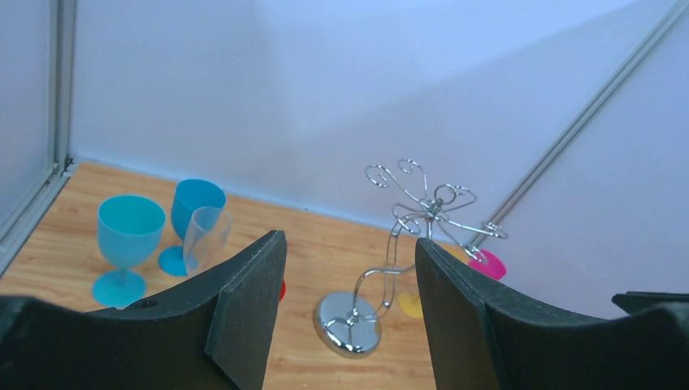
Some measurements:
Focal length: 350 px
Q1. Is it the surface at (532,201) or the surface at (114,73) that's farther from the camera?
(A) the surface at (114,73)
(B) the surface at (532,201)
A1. B

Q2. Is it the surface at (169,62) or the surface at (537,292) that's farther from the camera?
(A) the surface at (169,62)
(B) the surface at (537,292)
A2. B

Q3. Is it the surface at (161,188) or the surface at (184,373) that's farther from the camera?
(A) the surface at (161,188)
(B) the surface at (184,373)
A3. A

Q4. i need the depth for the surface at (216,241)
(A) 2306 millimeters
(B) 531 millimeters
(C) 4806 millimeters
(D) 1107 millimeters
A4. B

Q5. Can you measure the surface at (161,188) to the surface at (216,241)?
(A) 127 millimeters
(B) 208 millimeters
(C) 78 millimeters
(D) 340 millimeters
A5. D

